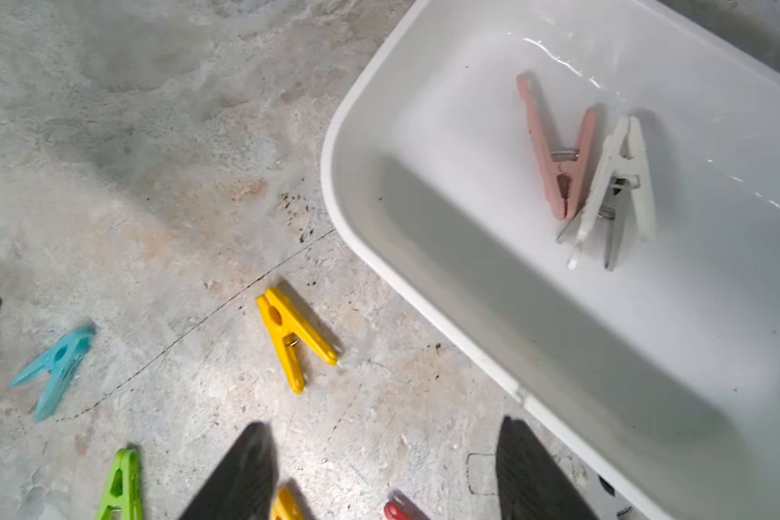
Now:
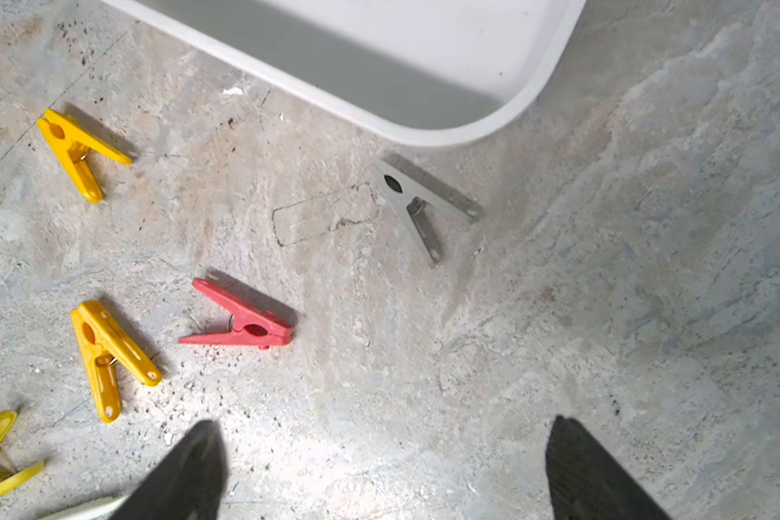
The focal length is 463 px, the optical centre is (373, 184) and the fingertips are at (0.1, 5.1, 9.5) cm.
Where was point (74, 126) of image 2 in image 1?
[290, 311]
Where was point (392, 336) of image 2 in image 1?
out of view
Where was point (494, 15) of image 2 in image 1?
[739, 324]
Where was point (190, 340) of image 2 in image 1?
out of view
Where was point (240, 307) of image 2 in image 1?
out of view
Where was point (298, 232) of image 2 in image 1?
[491, 485]
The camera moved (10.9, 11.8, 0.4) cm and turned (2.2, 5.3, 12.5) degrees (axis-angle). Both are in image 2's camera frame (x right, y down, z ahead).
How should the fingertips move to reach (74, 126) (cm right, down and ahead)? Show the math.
Same point in image 1: (290, 311)
Lens distortion: small
With the camera's turn undone = (290, 311) rotated by (-2.2, -5.3, -12.5) degrees = (277, 353)
Shift in y = 353 − 126 = 227 px
Pixels from centre = 353 − 184 = 169 px
Depth = (focal length × move down − pixels from centre × move ahead) ÷ shift = (463 × 11.8 − 169 × 0.4) ÷ 227 = (5463.4 − 67.6) ÷ 227 = 5395.8 ÷ 227 = 23.8 cm
Right of the camera ≈ -15.5 cm
Down from the camera ≈ -2.8 cm
From the fingertips = (right, down, depth) − fingertips = (-15.5, -2.8, 23.8) − (0.1, 5.1, 9.5) = (-15.6, -7.9, 14.3) cm
Would the fingertips close on that exact spot? no
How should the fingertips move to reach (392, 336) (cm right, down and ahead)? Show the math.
Same point in image 1: out of view, so can't triangulate
Depth by eye ≈ 22.5 cm
Right of the camera ≈ 0.9 cm
Down from the camera ≈ 6.9 cm
From the fingertips = (right, down, depth) − fingertips = (0.9, 6.9, 22.5) − (0.1, 5.1, 9.5) = (0.8, 1.8, 13.0) cm
Would the fingertips close on that exact spot? no
